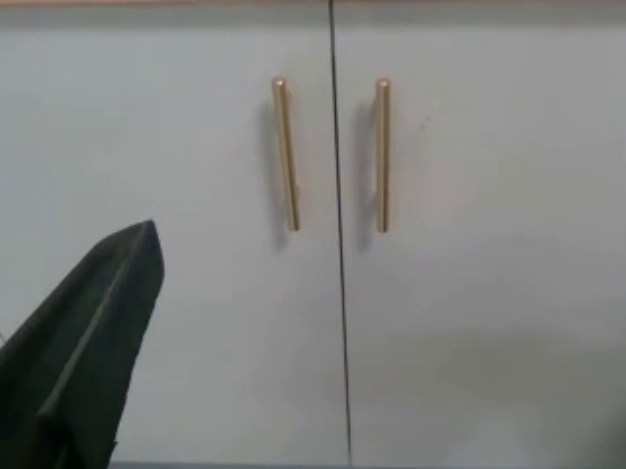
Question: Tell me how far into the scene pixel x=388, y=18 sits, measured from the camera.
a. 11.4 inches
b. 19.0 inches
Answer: b

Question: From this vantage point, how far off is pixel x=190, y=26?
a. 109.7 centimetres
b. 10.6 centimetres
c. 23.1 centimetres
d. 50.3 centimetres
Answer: d

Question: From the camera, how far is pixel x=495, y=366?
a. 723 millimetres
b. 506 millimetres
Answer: a

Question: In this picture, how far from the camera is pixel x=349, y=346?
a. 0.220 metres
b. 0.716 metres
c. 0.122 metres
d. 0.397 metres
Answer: b

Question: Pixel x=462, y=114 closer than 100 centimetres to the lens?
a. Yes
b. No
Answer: a

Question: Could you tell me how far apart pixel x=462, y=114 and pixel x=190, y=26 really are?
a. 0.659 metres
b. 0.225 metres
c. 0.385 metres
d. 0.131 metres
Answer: b

